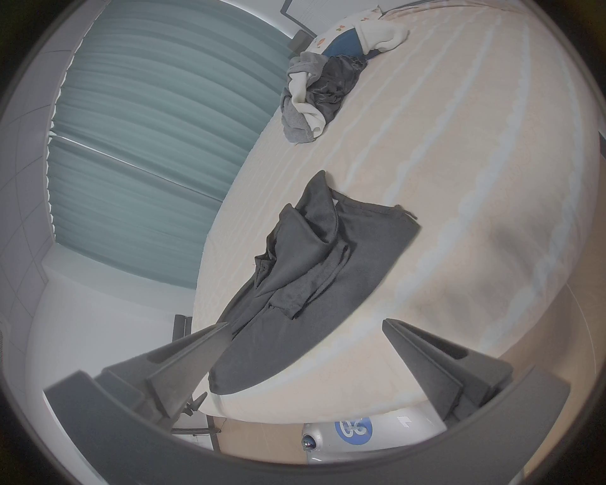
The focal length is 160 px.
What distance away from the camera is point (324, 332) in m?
0.17

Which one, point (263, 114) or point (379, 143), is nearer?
point (379, 143)

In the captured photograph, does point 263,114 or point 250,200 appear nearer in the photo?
point 250,200

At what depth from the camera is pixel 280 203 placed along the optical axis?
0.36 m

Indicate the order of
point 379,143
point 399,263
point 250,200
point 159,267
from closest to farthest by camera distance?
point 399,263 → point 379,143 → point 250,200 → point 159,267

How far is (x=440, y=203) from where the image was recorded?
11.5 cm

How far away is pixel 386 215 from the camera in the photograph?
15.6 centimetres

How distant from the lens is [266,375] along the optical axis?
0.21 m

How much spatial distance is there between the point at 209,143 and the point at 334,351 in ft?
5.59

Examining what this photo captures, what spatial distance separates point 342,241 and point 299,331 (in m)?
0.13

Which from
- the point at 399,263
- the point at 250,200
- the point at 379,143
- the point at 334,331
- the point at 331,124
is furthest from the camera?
the point at 250,200

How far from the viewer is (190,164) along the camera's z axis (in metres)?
1.25

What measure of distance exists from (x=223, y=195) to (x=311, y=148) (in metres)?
1.52

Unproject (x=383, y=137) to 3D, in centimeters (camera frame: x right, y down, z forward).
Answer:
(11.0, -14.4, 18.5)

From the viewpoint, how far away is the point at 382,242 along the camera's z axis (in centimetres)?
15.2

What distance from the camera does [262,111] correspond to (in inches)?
47.43

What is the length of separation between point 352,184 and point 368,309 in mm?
157

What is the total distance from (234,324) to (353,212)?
1.167 ft

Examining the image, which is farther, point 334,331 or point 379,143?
point 379,143

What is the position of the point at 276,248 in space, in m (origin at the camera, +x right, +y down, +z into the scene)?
(-0.047, 0.010, 0.284)

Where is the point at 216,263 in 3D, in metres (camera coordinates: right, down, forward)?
(-0.420, 0.099, 0.736)

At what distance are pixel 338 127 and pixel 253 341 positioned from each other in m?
0.44

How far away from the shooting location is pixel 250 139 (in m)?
1.32
